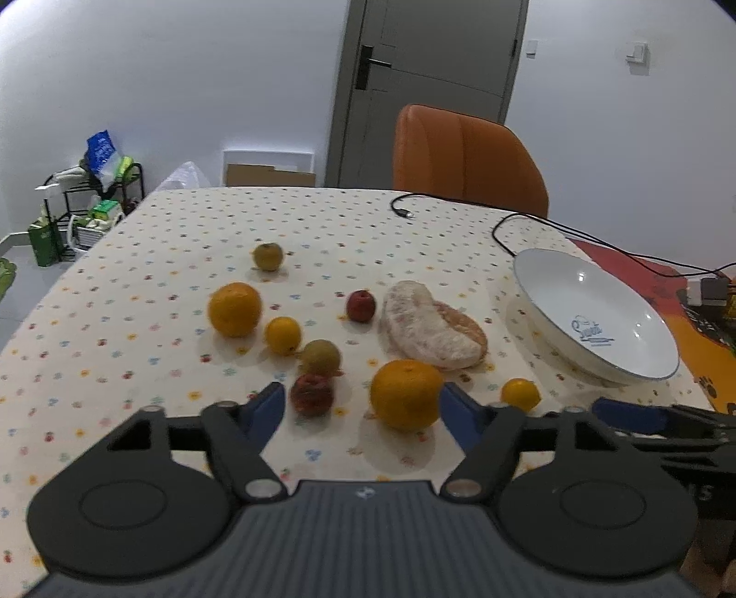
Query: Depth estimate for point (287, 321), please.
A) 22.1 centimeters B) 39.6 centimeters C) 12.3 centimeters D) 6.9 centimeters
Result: A
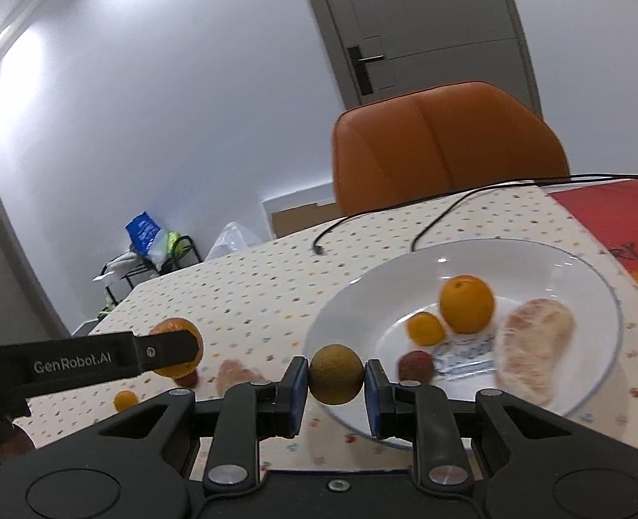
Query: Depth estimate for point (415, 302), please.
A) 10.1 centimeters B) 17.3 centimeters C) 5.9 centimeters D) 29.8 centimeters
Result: D
